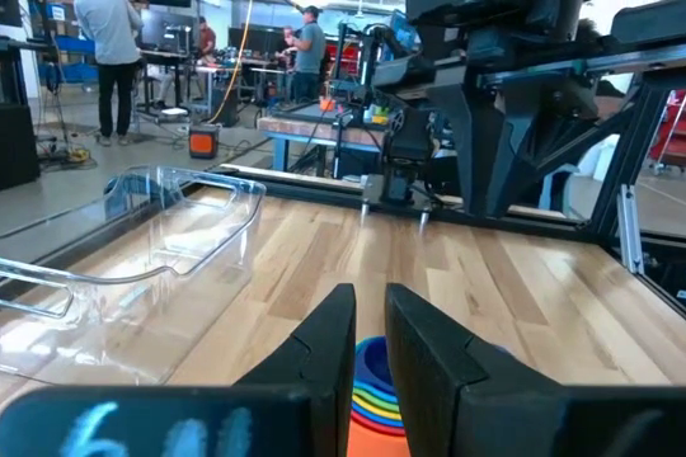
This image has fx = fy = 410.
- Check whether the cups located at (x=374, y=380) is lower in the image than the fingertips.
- Yes.
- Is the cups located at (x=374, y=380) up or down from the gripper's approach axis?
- Shift down.
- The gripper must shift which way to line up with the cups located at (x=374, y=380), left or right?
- Going by the photo, right.
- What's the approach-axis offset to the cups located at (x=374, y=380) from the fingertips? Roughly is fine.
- Approx. 4 inches.
